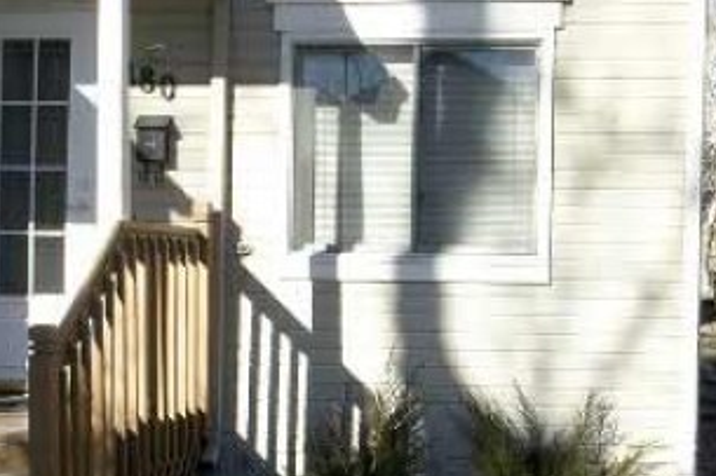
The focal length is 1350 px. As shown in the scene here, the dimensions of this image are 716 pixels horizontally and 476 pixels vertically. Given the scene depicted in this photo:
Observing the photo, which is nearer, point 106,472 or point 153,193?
point 106,472

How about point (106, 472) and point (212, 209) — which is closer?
point (106, 472)

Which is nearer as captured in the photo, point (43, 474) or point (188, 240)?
point (43, 474)

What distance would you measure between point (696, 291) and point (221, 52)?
2.78m

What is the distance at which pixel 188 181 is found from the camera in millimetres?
7299

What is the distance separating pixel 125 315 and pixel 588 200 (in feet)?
8.21

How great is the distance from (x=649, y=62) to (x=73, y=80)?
3.12m

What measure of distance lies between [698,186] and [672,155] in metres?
0.22

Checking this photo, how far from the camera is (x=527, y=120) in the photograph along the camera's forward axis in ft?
23.3

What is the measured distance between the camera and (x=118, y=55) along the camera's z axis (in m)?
6.10

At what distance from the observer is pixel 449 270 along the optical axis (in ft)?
23.1

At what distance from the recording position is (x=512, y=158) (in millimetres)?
7121

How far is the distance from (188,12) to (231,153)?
0.80m

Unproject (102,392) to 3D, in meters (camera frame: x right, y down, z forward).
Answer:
(-1.06, 0.64, 5.65)

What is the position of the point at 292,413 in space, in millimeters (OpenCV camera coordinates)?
(-348, 935, 7174)

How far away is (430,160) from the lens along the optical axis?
7.19 metres

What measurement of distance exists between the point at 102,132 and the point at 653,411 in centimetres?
310

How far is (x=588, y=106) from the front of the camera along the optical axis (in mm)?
6963

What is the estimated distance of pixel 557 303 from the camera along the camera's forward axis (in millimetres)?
6979

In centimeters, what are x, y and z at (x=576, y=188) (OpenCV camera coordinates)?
(114, -26, 698)

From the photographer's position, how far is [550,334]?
6982 mm
